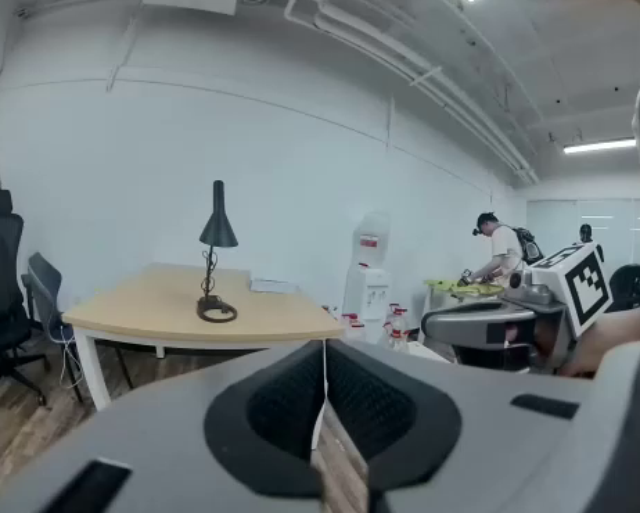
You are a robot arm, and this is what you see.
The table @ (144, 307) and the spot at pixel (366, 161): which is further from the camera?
Of the table @ (144, 307) and the spot at pixel (366, 161), the more distant from the viewpoint is the spot at pixel (366, 161).
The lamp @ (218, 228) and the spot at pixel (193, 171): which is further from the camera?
Of the lamp @ (218, 228) and the spot at pixel (193, 171), the more distant from the viewpoint is the spot at pixel (193, 171).
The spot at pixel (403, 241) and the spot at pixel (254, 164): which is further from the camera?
Of the spot at pixel (403, 241) and the spot at pixel (254, 164), the more distant from the viewpoint is the spot at pixel (403, 241).
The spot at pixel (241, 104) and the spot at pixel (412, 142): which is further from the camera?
Of the spot at pixel (241, 104) and the spot at pixel (412, 142), the more distant from the viewpoint is the spot at pixel (412, 142).
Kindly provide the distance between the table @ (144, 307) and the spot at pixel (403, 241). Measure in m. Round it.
From the table @ (144, 307) to the spot at pixel (403, 241) it is 2.2 m.
